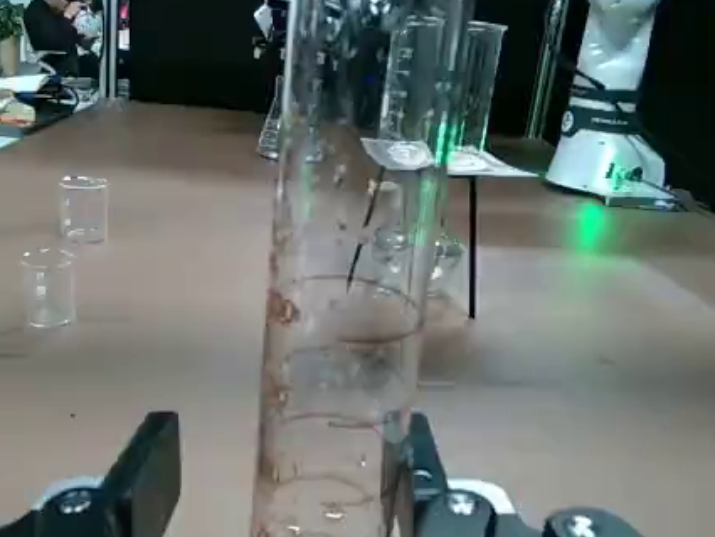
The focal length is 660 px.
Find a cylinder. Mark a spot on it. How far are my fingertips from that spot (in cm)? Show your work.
Where the fingertips would meet: pixel (288, 440), depth ≈ 15.6 cm
Cylinder: pixel (344, 312), depth ≈ 12.2 cm
Forward = object depth − fingertip depth = 12.2 − 15.6 = -3.4 cm
Right of the fingertips ≈ 1.2 cm
Down from the fingertips ≈ -3.5 cm
Total distance = √(forward² + right² + down²) = √((-3.4)² + 1.2² + (-3.5)²) = 5.0 cm
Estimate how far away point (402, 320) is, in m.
0.123
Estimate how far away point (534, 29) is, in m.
1.662
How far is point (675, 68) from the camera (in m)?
1.236
